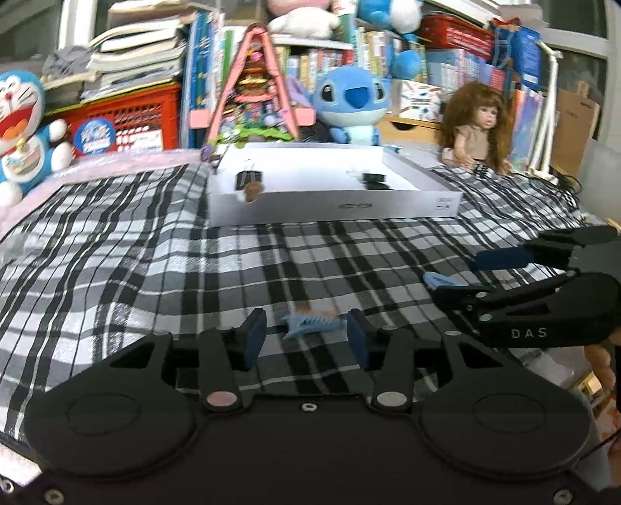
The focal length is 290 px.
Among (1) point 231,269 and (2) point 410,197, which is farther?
(2) point 410,197

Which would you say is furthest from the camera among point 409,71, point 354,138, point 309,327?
point 409,71

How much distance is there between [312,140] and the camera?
1.849 ft

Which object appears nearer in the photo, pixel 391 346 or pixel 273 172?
pixel 391 346

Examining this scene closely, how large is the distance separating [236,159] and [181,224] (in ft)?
0.729

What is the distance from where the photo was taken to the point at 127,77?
0.398 m

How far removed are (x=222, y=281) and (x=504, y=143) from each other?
0.701m

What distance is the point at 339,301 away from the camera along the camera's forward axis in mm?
202

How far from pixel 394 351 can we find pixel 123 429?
77 mm

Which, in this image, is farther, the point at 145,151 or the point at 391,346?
the point at 145,151

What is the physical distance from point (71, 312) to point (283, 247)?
7.15 inches

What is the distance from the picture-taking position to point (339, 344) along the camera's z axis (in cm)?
16.8

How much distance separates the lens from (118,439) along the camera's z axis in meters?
0.039

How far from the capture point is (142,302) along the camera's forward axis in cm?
17.1

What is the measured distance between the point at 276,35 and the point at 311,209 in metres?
0.458

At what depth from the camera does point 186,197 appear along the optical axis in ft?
0.995

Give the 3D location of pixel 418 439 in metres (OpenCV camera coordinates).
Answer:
(0.022, 0.039, 0.045)

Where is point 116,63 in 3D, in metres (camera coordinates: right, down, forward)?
(-0.361, -0.342, 0.374)

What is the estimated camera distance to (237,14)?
2.073 ft

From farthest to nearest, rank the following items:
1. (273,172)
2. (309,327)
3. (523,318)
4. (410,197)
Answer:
(273,172)
(410,197)
(309,327)
(523,318)

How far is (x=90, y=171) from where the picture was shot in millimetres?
389

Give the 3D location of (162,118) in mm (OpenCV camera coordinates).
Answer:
(-283, -245, 470)

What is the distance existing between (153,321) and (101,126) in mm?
512
